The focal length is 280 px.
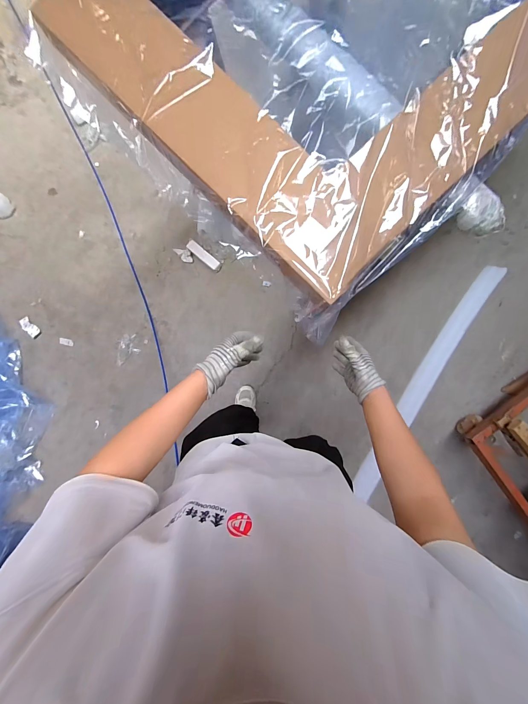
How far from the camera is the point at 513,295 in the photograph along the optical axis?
1.431 metres

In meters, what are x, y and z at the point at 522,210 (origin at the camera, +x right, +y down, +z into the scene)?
(1.304, -0.712, 1.428)

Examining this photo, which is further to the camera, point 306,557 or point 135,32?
point 135,32

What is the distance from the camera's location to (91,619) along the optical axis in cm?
16.9

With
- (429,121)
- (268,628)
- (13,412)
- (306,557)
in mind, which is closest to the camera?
(268,628)

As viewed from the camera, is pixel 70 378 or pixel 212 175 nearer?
pixel 212 175

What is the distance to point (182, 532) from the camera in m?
0.231

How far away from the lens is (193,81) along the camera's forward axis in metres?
0.522

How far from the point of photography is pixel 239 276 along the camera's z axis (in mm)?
1443

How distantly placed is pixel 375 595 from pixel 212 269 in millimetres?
1410

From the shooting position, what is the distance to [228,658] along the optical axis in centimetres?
16.3

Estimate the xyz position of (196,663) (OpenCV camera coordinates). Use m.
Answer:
(-0.038, 0.174, 0.159)

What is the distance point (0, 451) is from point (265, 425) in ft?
3.838

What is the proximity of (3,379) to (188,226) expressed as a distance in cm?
110.6

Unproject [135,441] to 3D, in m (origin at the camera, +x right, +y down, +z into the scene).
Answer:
(-0.172, 0.119, 0.377)

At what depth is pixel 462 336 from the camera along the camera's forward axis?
1.428 metres

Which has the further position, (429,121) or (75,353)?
(75,353)

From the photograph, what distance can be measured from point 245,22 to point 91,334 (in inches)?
52.06

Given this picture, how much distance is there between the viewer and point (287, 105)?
65.5 centimetres

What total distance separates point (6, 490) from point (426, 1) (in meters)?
2.247

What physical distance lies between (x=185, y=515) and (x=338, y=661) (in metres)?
0.145

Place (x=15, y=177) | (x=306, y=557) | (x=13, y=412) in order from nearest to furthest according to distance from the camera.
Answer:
(x=306, y=557)
(x=13, y=412)
(x=15, y=177)

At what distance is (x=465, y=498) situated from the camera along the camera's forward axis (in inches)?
54.82
